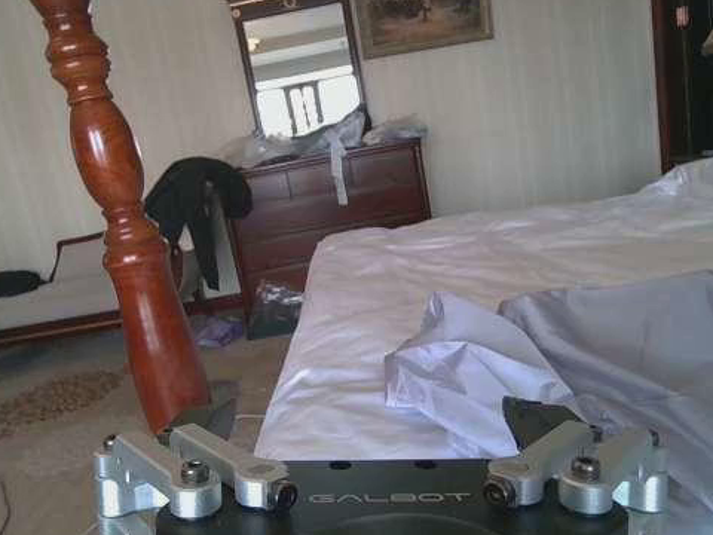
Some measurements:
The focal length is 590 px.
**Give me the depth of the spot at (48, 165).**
Around 370.4cm.

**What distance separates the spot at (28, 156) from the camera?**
Around 369.0cm.

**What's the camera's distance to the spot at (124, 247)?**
Around 74.8cm.

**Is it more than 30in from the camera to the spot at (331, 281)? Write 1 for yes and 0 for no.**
1

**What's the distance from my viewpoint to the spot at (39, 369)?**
Around 322.2cm.

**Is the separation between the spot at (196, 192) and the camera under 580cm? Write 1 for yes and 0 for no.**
1

